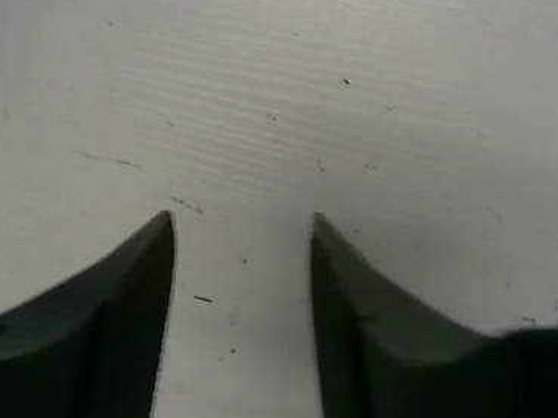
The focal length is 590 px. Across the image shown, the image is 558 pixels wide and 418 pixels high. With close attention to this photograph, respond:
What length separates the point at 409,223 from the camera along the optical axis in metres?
0.265

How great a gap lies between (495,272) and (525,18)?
11.0 centimetres

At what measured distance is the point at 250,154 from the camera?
264 millimetres

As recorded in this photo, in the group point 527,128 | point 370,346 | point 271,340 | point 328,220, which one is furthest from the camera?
point 271,340

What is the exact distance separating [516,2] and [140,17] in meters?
0.158

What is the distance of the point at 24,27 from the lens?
25.9cm

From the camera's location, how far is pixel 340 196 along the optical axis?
0.870ft

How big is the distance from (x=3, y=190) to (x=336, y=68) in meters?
0.172

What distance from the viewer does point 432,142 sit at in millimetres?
252

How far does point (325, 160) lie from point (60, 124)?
125mm

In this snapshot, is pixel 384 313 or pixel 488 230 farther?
pixel 488 230

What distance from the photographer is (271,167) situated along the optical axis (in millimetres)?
265

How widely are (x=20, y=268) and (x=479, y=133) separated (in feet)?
0.755

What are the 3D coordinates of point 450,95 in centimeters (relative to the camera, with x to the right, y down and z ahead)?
(7.2, -4.8, 24.5)

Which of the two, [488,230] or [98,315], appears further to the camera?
[488,230]

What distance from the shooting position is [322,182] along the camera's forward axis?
26.4 centimetres

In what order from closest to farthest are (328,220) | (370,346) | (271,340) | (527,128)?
(370,346), (527,128), (328,220), (271,340)

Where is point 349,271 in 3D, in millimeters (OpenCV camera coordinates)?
(13, 11, 109)

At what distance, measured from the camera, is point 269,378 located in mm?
299

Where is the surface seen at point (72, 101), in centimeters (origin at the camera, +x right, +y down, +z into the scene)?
(-9.5, -5.0, 26.7)

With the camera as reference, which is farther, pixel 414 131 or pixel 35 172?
pixel 35 172

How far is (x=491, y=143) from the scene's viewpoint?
24.9 centimetres

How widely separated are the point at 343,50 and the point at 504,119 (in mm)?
73
